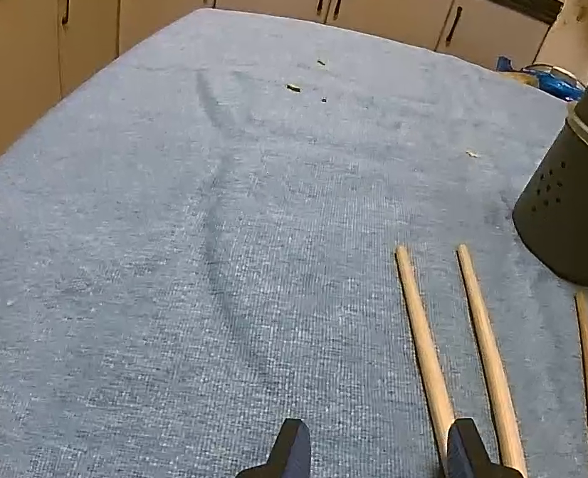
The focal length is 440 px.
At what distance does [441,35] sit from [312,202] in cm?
130.7

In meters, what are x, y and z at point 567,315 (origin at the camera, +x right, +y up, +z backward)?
(0.133, -0.034, -0.183)

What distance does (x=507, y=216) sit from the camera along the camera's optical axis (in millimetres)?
239

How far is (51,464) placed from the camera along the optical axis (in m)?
0.105

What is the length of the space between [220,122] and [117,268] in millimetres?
131

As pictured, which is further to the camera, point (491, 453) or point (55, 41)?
point (55, 41)

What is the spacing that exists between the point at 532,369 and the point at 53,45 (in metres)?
1.295

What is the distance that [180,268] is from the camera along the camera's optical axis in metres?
0.172

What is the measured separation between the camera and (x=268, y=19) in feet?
1.569

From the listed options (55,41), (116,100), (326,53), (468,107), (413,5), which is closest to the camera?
(116,100)

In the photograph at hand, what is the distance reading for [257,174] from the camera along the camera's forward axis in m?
0.227

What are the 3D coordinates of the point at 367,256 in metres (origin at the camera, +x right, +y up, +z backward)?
(0.032, -0.007, -0.192)

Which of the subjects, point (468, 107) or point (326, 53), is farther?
point (326, 53)

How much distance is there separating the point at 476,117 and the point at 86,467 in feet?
1.215

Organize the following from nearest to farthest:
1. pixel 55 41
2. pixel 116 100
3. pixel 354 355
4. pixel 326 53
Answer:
pixel 354 355, pixel 116 100, pixel 326 53, pixel 55 41

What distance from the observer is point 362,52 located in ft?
1.412

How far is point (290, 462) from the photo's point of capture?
3.71 inches

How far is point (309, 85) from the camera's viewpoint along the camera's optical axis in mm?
332

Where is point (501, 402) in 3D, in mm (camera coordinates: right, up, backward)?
(74, -57, -136)

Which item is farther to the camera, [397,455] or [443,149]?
[443,149]

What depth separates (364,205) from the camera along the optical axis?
221mm

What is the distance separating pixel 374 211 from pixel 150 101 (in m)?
0.173

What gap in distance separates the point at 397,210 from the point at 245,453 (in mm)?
147
